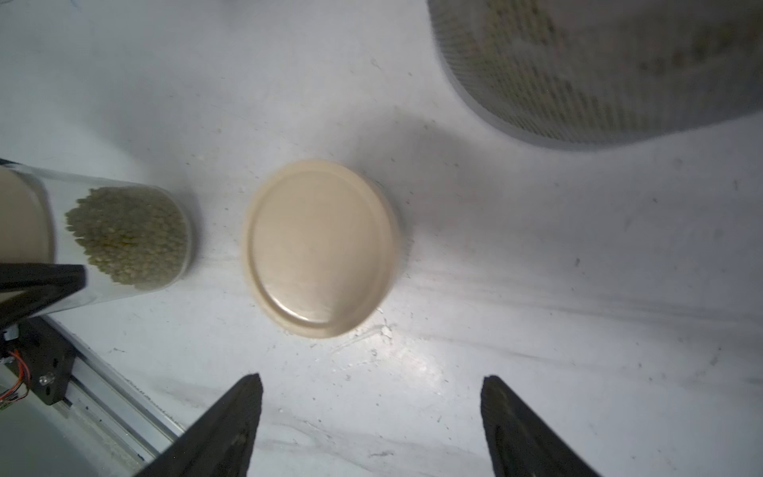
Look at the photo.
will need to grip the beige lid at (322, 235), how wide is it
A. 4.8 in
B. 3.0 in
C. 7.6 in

B. 3.0 in

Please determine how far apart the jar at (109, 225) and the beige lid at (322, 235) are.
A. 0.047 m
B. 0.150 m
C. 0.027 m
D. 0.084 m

B. 0.150 m

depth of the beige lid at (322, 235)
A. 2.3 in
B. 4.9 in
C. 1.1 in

B. 4.9 in

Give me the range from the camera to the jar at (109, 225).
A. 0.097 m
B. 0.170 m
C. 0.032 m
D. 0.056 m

B. 0.170 m

